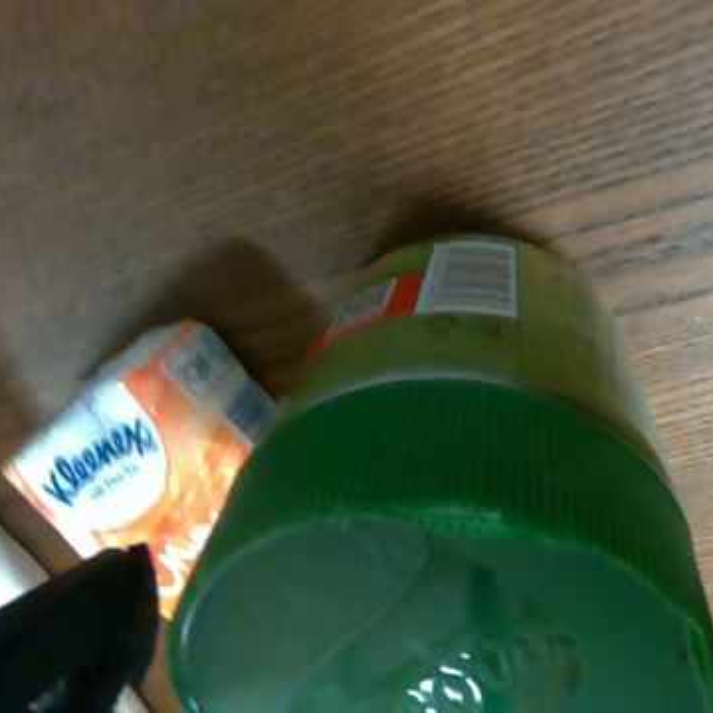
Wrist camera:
Please tell me the depth of the green-lidded jar at pixel (448, 571) as seen from the camera.
Options: 29 millimetres | 65 millimetres | 43 millimetres | 19 millimetres
Answer: 65 millimetres
gripper pushed 25 millimetres where it points... still short of the orange packet at pixel (127, 468)?
Options: No | Yes
Answer: Yes
Where do I need to move, side to side and up and down, to be pointing at the green-lidded jar at pixel (448, 571)?
Options: 2 millimetres right, then 24 millimetres up | 2 millimetres right, then 24 millimetres down
Answer: 2 millimetres right, then 24 millimetres up
Which direction, left or right, aligns the end effector with the orange packet at pixel (127, 468)?
Options: right | left
Answer: left
